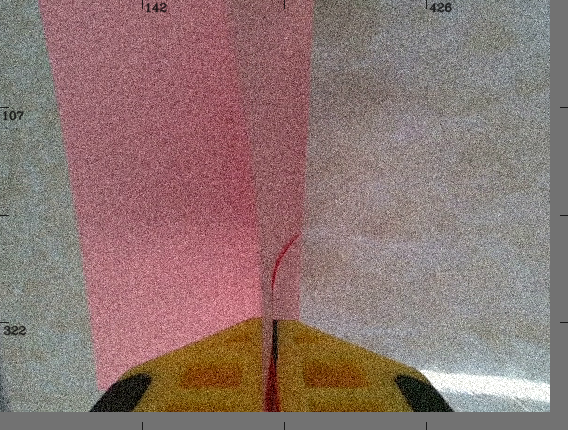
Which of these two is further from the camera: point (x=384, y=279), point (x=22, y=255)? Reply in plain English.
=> Point (x=22, y=255).
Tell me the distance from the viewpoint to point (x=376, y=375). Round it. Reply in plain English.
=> Roughly 6 centimetres from the viewpoint.
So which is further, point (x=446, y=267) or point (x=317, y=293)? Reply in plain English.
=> Point (x=317, y=293) is deeper.
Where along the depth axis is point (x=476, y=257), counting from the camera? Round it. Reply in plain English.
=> Somewhere near 19 centimetres.
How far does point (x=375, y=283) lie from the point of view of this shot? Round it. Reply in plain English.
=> Estimated at 21 centimetres.
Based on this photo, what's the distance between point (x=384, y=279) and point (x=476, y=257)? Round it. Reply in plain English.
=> Best guess: 5 centimetres.
